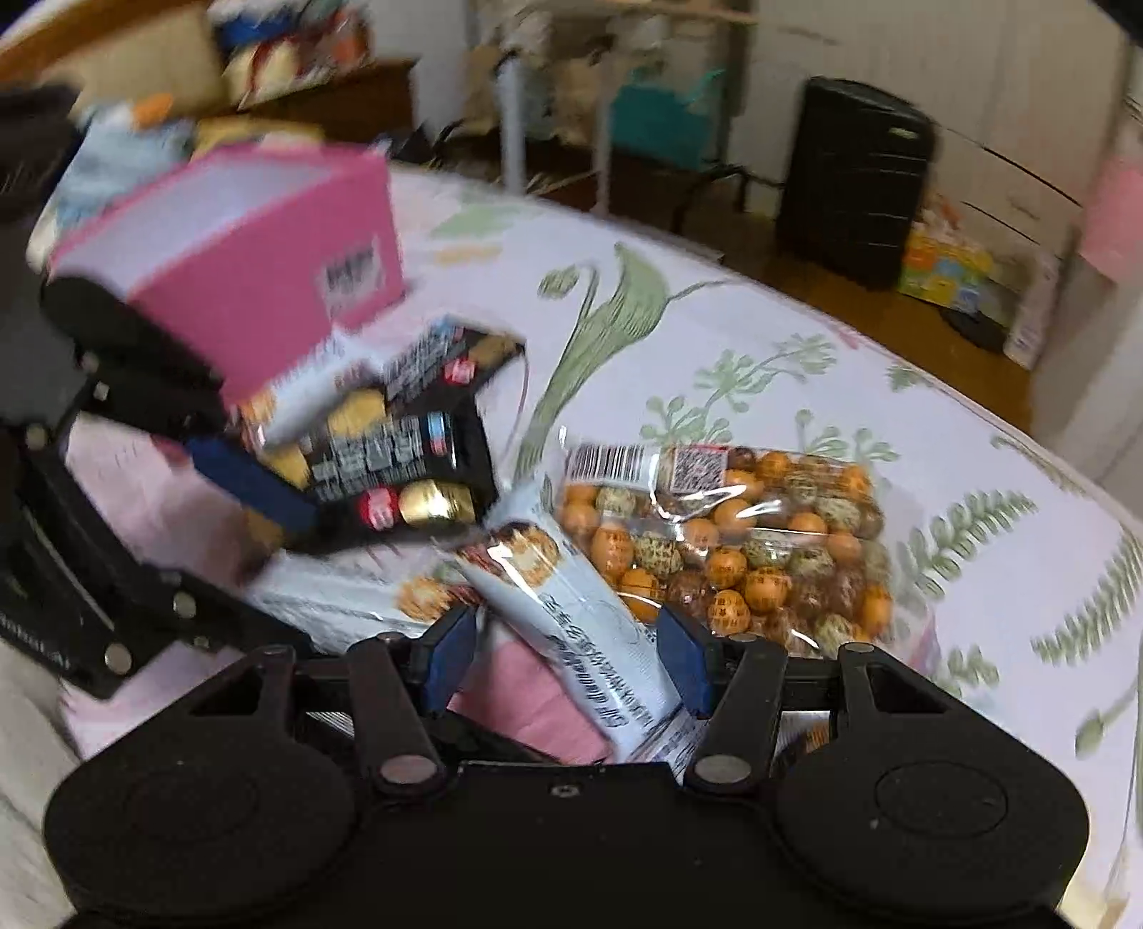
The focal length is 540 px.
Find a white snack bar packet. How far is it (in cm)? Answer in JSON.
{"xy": [529, 572], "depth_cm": 16.6}
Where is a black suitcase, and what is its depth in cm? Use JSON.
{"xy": [863, 146], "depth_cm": 93.7}
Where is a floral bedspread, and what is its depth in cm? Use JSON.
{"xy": [649, 343], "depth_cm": 30.4}
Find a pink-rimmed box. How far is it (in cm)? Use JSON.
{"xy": [251, 249], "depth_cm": 22.9}
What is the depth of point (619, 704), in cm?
15.7
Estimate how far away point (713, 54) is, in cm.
112.4
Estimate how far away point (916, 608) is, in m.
0.19
